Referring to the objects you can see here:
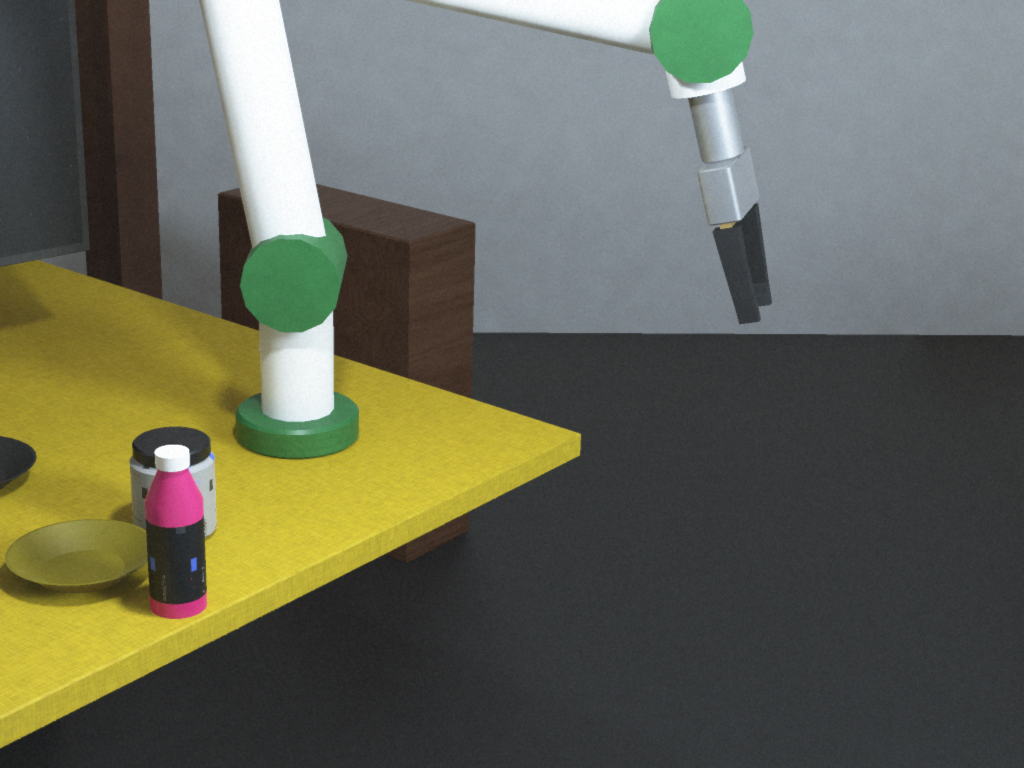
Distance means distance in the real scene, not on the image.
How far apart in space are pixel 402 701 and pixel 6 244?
1.20m

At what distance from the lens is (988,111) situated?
4542 millimetres

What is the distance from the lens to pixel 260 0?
1720 mm

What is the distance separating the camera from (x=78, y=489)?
177.4cm

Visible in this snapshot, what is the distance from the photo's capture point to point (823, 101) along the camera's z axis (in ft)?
14.76

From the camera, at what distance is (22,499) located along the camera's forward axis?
1.75 meters

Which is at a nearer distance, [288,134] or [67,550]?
[67,550]

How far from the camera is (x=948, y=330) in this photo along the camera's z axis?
4.76 meters

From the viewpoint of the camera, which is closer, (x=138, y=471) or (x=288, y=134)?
(x=138, y=471)

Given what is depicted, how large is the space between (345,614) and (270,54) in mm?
1604

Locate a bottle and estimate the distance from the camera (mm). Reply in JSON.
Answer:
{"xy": [175, 537], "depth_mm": 1493}

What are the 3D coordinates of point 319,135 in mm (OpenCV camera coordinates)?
(-508, -656, 4432)

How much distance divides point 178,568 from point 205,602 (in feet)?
0.17

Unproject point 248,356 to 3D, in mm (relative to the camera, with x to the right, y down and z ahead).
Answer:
(-340, -36, 2168)

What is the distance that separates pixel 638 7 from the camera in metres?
1.74

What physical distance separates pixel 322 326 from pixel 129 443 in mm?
260

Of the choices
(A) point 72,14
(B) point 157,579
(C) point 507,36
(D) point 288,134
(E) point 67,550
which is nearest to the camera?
(B) point 157,579

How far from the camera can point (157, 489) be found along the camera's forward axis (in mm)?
1488
